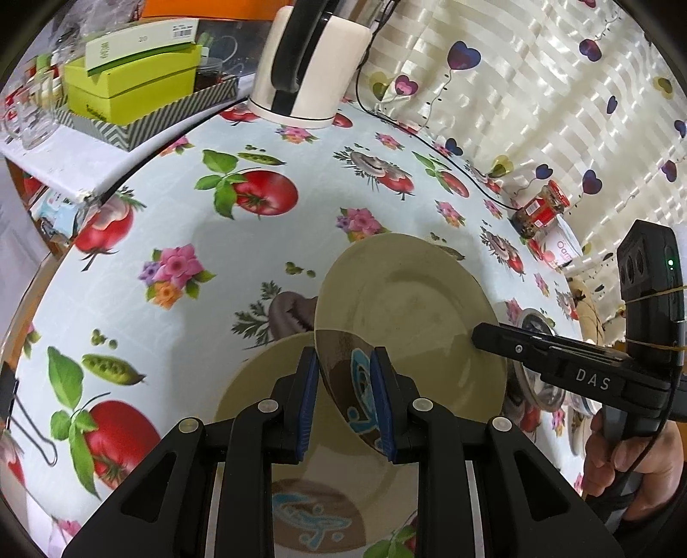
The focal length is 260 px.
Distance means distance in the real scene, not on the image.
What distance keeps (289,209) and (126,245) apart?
0.15m

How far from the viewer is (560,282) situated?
17.96 inches

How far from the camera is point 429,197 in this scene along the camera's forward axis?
35.6 centimetres

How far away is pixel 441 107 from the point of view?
16.20 inches

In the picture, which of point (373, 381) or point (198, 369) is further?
point (198, 369)

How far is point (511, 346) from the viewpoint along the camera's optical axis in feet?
0.47

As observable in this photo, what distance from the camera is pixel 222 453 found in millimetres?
64

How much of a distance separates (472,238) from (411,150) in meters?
0.21

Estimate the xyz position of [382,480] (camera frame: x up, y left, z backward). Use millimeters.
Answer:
(-123, -26, -135)

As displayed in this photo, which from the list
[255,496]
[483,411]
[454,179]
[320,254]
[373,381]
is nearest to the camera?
[255,496]

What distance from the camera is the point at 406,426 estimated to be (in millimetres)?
72

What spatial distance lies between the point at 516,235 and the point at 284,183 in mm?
459

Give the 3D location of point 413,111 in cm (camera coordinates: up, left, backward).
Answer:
(36.8, -14.9, -44.6)

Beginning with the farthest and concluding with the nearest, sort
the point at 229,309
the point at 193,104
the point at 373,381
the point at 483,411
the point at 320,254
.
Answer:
the point at 193,104, the point at 320,254, the point at 229,309, the point at 483,411, the point at 373,381

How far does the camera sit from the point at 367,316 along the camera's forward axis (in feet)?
0.48

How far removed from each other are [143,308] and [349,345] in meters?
0.15

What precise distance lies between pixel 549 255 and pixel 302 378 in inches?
23.70

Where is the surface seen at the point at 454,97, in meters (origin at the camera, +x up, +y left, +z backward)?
(0.368, -0.219, -0.377)

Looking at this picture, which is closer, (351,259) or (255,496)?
(255,496)

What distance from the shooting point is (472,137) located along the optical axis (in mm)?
447

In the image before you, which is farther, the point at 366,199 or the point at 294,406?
the point at 366,199

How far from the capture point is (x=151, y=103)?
212 millimetres

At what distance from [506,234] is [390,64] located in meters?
0.39
